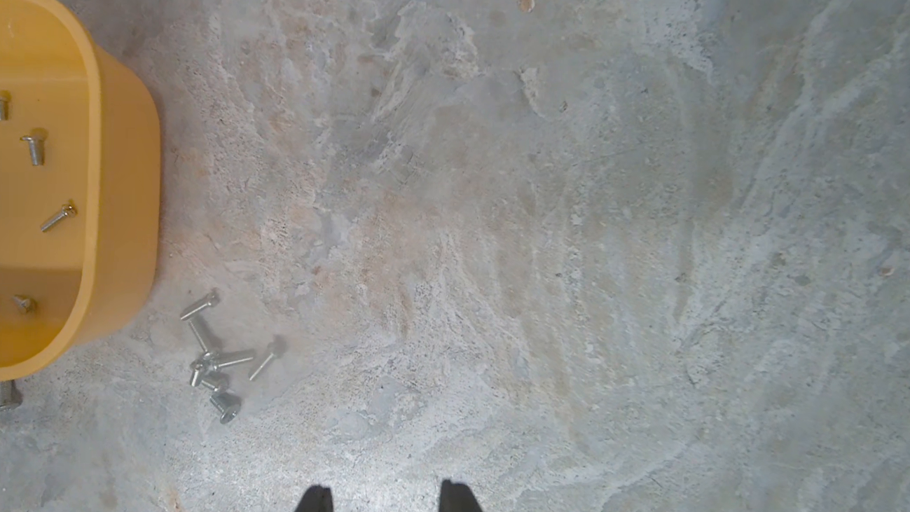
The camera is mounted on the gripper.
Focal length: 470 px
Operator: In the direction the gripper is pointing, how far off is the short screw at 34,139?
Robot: 0.207 m
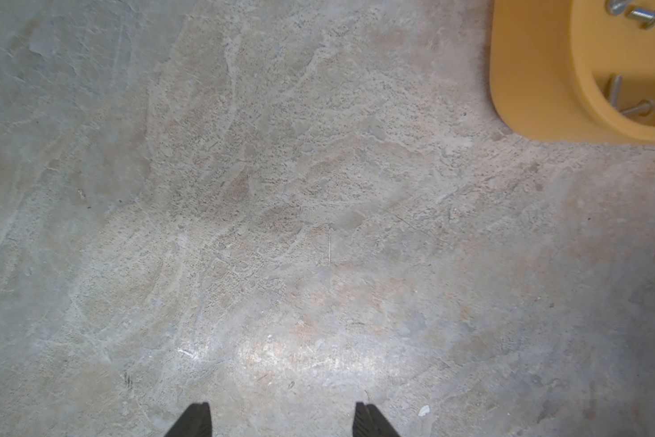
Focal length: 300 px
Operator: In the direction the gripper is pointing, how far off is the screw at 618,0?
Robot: 0.161 m
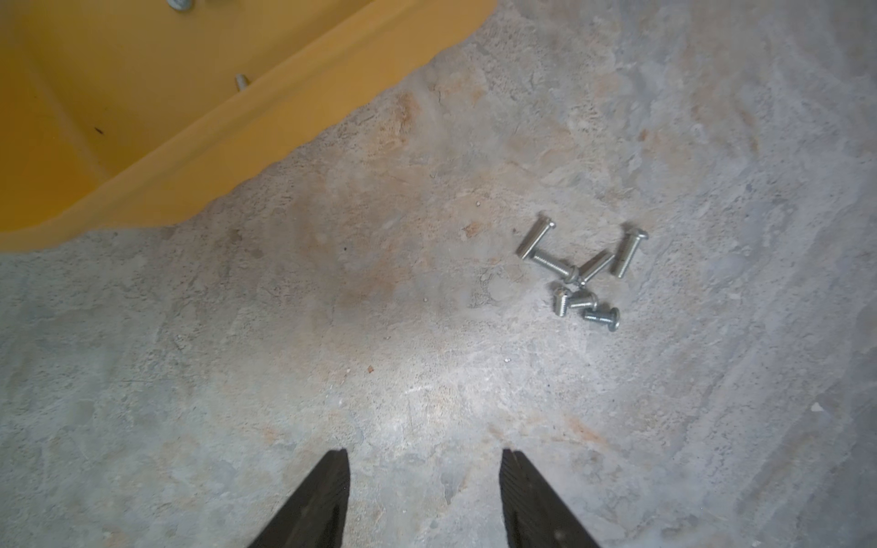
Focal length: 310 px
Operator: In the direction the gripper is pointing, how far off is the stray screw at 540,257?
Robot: 0.078 m
